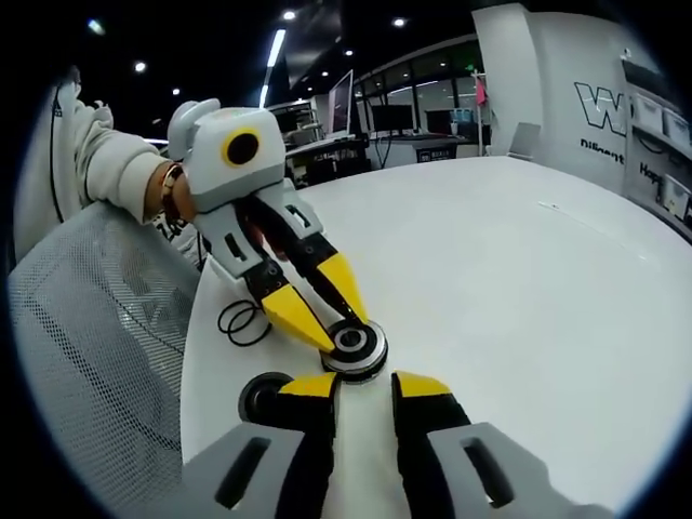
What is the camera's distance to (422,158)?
1978mm

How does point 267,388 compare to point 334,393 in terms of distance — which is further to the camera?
point 267,388

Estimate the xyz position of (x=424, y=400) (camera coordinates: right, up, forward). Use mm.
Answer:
(28, -55, 79)

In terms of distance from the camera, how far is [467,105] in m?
2.548

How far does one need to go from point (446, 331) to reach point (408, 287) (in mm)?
58

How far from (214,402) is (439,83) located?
438.2 centimetres

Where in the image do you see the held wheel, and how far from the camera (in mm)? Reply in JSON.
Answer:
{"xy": [357, 346], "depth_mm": 129}

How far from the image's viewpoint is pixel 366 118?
12.796 feet

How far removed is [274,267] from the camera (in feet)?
0.451

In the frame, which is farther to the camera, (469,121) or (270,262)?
(469,121)

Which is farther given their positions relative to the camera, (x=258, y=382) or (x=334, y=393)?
(x=258, y=382)

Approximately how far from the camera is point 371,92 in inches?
161.22

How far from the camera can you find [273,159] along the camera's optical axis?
128mm

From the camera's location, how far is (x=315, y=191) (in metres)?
0.541

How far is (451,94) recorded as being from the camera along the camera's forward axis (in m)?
2.701

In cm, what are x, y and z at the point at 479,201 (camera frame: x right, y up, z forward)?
(21.7, 11.2, 34.8)

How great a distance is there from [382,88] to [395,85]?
0.399 m

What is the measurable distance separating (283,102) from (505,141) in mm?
4930
